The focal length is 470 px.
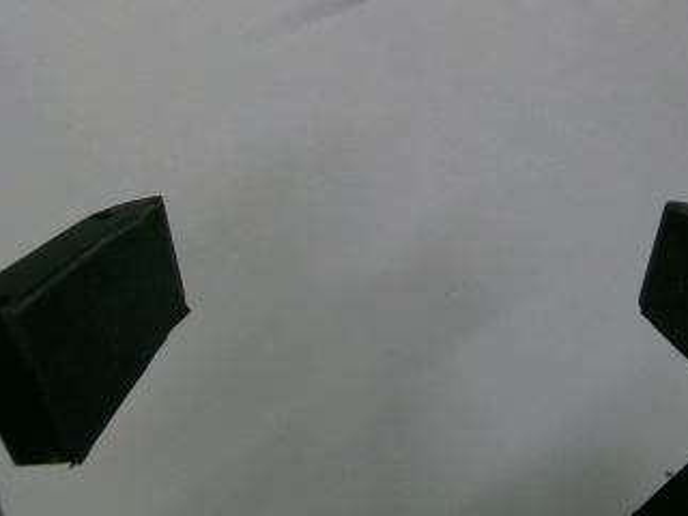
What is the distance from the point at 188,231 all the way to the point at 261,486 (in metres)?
0.106

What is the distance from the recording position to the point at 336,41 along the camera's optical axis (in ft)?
0.830

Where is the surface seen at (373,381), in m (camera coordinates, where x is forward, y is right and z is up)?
(0.175, 0.011, -0.046)

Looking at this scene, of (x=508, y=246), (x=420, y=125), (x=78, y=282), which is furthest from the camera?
(x=420, y=125)

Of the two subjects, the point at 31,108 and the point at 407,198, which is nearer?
the point at 407,198

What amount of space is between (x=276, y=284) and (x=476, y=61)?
16.2 cm

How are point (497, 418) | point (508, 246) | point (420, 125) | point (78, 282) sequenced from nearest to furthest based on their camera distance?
point (78, 282), point (497, 418), point (508, 246), point (420, 125)

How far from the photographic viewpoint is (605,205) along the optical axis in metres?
0.207

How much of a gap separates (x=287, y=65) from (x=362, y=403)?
17.4 centimetres

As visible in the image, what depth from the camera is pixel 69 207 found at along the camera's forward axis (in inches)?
8.25

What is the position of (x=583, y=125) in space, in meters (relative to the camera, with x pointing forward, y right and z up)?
(0.227, 0.122, 0.067)

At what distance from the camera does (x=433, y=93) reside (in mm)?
237

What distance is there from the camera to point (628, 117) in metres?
0.229

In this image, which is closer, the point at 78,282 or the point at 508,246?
the point at 78,282

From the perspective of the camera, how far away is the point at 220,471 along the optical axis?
162 millimetres

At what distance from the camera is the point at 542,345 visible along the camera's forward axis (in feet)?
0.587

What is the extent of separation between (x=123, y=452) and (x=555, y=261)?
0.181 metres

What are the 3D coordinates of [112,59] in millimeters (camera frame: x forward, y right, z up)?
(248, -117, 102)

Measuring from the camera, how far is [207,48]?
251mm

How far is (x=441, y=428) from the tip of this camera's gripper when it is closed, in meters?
0.091

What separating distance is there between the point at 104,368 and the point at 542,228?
0.183m

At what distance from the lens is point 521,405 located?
0.169m

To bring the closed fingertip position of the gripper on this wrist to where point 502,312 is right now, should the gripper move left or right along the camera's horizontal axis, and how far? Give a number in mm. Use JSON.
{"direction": "right", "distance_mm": 50}

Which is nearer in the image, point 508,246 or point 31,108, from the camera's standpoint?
point 508,246

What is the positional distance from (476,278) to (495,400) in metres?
0.050

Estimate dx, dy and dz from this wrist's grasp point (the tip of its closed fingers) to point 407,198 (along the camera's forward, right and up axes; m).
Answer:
(0.103, 0.015, 0.022)

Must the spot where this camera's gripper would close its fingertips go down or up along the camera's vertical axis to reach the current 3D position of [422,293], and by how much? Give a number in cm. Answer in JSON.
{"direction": "down", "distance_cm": 1.9}
